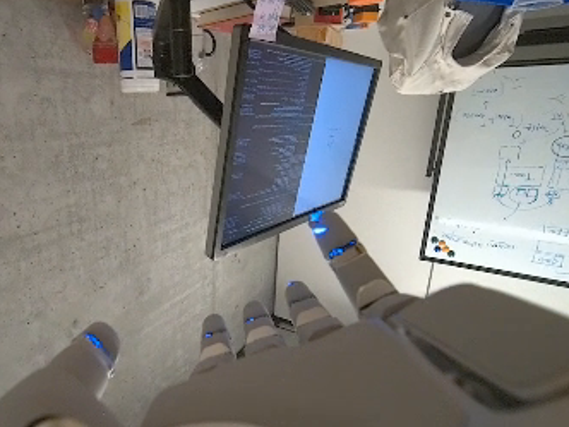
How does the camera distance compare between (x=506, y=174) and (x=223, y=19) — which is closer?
(x=223, y=19)

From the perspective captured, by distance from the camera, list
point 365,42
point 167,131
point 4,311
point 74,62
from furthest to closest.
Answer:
point 365,42
point 167,131
point 74,62
point 4,311

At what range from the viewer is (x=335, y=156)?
106.9cm

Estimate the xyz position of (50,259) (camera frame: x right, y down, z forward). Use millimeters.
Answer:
(-668, 117, 959)

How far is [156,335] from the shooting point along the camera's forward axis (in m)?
1.44

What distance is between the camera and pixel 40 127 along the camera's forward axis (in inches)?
35.80

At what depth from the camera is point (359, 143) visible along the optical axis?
1.17 metres

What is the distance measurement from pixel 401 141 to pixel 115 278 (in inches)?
61.10

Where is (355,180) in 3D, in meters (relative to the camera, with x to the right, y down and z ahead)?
(0.356, -0.155, 2.286)

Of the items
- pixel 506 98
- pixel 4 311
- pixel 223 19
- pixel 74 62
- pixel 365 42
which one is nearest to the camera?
pixel 4 311

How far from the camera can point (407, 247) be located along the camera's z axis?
2.23 metres

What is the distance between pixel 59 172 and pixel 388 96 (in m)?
1.64

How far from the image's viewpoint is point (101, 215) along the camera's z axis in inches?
44.31

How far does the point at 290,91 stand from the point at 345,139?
35.0 centimetres

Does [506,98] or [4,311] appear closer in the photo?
[4,311]

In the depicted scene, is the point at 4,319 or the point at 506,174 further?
the point at 506,174

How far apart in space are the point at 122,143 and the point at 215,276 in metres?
0.83

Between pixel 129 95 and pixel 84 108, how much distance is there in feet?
0.63

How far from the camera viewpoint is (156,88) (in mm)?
1013

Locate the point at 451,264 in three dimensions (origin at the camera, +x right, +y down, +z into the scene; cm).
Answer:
(72.6, 23.0, 197.5)

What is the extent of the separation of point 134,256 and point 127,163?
0.997ft

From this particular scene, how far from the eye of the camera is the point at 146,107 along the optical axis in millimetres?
1273

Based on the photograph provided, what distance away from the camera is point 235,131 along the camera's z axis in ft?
2.16
